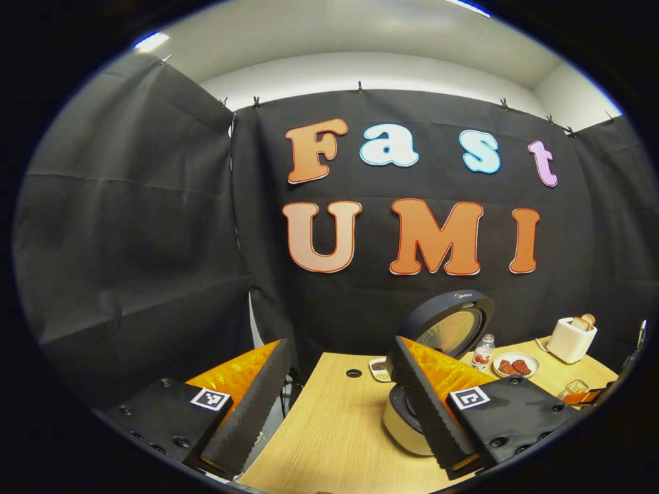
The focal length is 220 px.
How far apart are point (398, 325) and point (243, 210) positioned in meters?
0.897

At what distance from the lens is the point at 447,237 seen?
0.747 meters

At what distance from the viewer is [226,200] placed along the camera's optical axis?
35.97 inches

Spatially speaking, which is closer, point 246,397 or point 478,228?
point 246,397

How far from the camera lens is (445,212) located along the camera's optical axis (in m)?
0.748

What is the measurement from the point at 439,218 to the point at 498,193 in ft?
1.027

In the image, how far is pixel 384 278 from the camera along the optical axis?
0.826 m

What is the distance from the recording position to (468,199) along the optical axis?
72.3 cm

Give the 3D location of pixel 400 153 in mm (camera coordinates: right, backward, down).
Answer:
(284, -782, -434)

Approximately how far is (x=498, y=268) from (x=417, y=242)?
385mm

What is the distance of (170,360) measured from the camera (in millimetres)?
458

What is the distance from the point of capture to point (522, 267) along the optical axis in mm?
666

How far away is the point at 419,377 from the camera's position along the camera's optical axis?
0.287 ft

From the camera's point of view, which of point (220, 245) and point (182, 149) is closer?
point (182, 149)

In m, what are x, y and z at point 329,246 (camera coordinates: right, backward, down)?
(0.001, -0.880, -0.002)

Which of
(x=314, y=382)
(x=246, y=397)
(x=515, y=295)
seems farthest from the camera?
(x=515, y=295)

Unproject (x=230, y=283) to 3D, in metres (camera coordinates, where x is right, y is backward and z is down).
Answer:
(-0.428, -0.865, 0.174)

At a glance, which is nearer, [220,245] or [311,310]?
[220,245]

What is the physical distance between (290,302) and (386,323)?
458mm

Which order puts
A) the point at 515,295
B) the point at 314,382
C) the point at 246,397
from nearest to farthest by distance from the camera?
the point at 246,397, the point at 314,382, the point at 515,295

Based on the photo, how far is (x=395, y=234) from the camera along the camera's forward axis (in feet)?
2.626

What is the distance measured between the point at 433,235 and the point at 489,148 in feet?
1.788

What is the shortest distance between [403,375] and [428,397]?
45 millimetres
